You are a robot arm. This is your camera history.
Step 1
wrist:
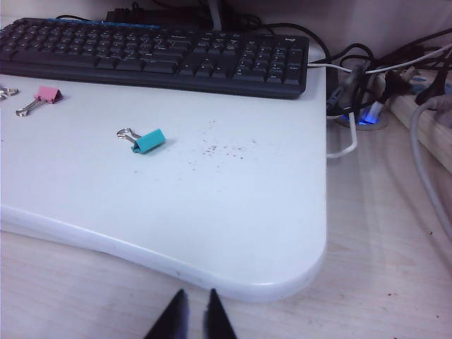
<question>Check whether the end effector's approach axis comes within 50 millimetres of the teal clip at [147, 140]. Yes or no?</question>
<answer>no</answer>
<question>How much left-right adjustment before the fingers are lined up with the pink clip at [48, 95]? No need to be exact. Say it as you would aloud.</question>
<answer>left: one hundred ninety-two millimetres</answer>
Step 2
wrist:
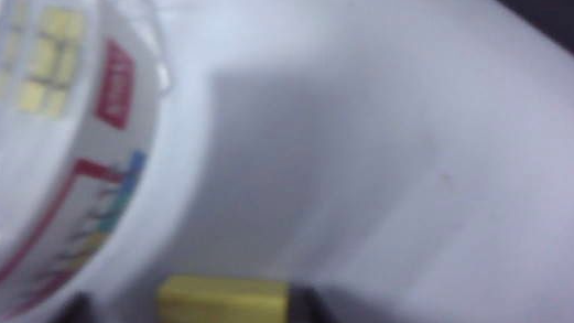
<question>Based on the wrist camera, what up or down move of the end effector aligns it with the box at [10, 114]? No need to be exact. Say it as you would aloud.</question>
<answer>up: forty-eight millimetres</answer>
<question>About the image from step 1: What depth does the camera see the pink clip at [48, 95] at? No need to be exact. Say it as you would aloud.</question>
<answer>three hundred forty-seven millimetres</answer>
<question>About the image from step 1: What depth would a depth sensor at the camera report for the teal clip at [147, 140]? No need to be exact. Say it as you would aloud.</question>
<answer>two hundred seventy-four millimetres</answer>
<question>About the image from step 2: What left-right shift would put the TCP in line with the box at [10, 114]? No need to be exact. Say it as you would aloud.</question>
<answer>left: twenty millimetres</answer>
